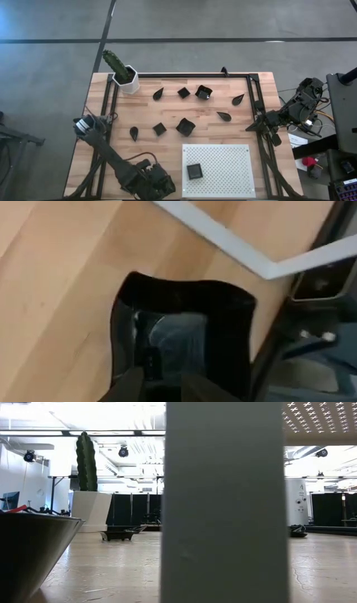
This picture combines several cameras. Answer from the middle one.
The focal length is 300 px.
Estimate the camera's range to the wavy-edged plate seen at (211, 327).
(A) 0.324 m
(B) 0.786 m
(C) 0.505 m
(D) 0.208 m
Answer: D
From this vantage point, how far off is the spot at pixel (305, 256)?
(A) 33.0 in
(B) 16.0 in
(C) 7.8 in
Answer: C
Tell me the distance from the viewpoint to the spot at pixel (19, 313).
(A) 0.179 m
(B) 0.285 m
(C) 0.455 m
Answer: A
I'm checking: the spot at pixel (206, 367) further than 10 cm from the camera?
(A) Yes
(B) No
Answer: A
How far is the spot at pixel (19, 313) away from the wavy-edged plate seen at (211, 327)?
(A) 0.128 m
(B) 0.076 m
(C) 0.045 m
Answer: A
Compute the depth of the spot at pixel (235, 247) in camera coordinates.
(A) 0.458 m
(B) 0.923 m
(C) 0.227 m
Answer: C
